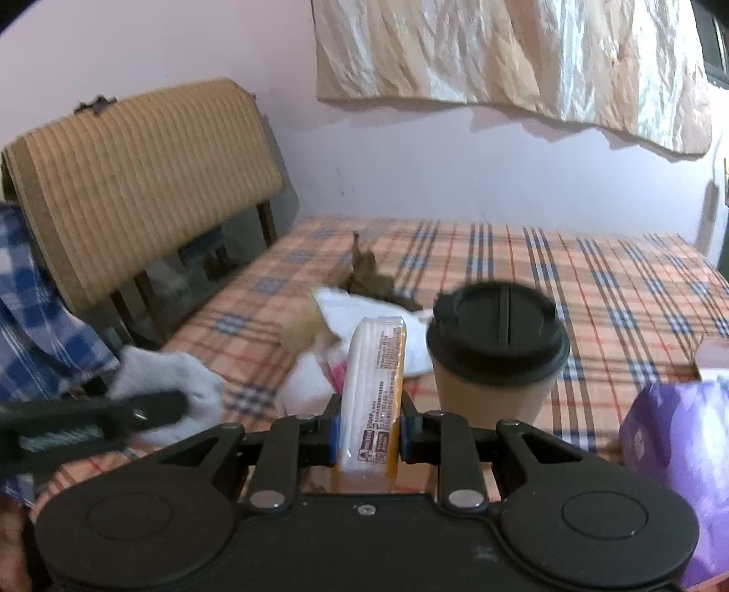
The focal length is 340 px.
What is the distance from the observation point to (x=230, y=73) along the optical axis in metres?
0.945

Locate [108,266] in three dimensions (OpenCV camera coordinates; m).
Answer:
(-0.579, -0.120, 0.591)

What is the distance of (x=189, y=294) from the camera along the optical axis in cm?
141.6

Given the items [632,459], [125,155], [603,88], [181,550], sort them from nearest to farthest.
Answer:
1. [181,550]
2. [632,459]
3. [125,155]
4. [603,88]

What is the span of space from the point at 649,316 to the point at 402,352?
41.0 centimetres

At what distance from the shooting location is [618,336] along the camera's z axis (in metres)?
0.318

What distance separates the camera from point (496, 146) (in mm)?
873

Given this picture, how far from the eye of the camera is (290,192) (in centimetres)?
119.2

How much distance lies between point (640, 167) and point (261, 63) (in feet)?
4.258

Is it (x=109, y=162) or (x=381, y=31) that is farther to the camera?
(x=381, y=31)

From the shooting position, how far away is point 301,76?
2.984ft

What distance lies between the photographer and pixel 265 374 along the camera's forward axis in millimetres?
343

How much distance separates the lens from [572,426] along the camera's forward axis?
0.791 feet

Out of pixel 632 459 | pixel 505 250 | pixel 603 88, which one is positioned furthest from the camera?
pixel 603 88

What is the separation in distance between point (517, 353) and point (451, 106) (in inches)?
37.83

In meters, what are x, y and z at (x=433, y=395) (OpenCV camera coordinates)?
(0.059, 0.068, 0.297)

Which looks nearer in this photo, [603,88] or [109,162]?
[109,162]

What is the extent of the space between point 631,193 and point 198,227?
1.272 meters

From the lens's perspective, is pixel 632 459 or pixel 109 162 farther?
pixel 109 162

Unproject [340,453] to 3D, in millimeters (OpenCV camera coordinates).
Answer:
(-9, 43, 104)

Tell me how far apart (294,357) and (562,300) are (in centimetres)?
33.5

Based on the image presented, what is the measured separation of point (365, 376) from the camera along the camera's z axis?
0.120 meters

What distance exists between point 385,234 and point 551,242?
0.297 meters
